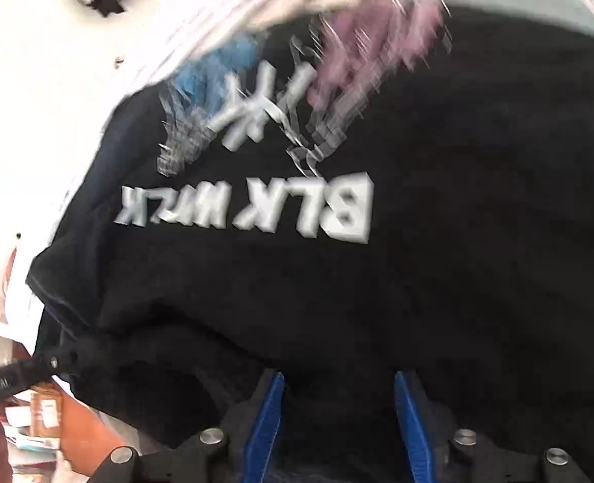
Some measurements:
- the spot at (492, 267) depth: 12 centimetres
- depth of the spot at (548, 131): 12 centimetres
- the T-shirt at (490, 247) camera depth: 12 centimetres
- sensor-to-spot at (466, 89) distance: 15 centimetres
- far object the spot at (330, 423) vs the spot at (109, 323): the spot at (109, 323)
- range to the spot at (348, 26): 20 centimetres
